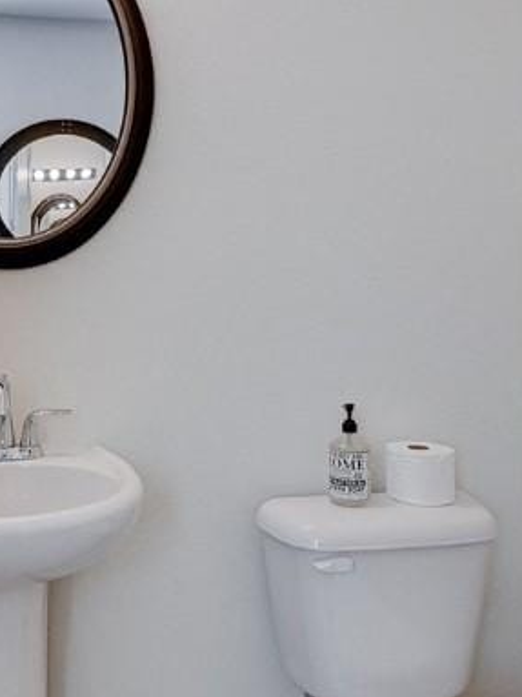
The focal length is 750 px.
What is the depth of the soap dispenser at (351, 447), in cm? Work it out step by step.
Edge pixels: (349, 401), (349, 505)
True span ≈ 19.5 cm
Apparent span = 505 - 401 = 104 px
Depth = focal length * true span / apparent span = 750 * 19.5 / 104 = 140.6 cm
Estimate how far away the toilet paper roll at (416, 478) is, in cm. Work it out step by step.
Edge pixels: (385, 473), (456, 473)
True span ≈ 13.4 cm
Apparent span = 456 - 385 = 71 px
Depth = focal length * true span / apparent span = 750 * 13.4 / 71 = 141.5 cm
